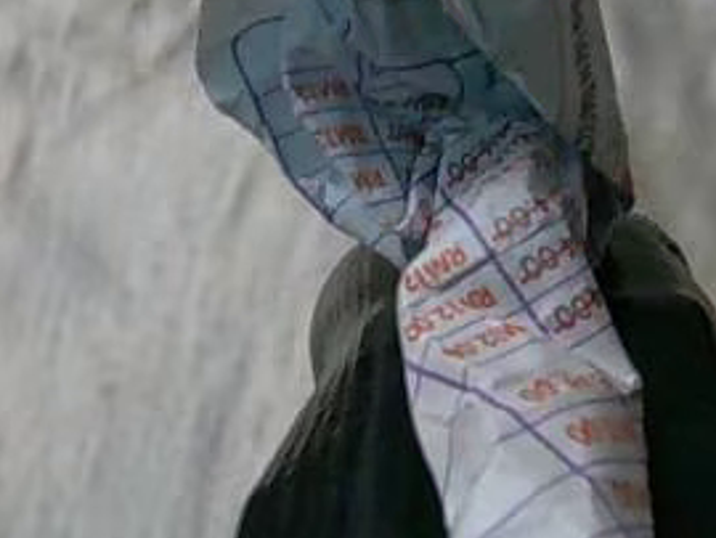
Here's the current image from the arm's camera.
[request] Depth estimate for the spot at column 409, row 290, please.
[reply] 2.7 inches, roughly.
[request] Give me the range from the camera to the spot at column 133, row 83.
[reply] Depth: 20.8 inches.
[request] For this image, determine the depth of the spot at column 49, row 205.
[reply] 17.6 inches, roughly.
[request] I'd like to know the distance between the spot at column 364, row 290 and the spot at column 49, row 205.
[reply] About 15.2 inches.
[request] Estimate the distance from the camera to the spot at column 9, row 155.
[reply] The spot at column 9, row 155 sits about 19.2 inches away.
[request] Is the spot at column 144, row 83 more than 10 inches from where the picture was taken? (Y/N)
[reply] Y
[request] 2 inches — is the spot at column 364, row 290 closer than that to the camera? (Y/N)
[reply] N
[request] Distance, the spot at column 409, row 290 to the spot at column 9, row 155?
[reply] The distance is about 17.8 inches.
